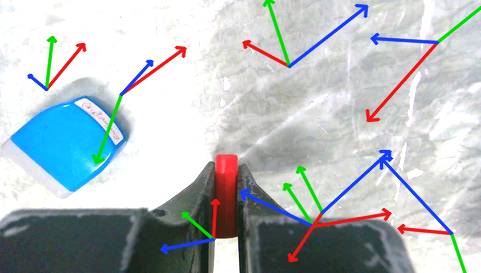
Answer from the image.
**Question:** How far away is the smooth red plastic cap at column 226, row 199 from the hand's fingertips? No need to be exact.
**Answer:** Looks like 4 centimeters.

